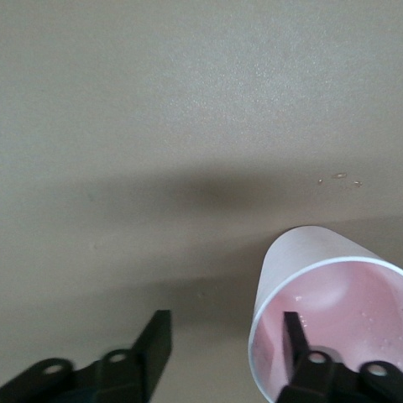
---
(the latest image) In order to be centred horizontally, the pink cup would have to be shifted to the left.
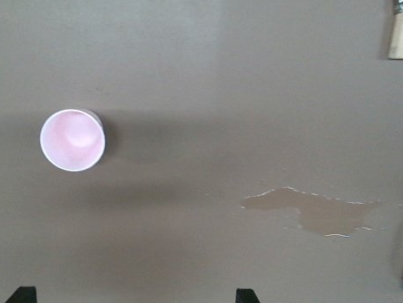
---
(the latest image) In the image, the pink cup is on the left.
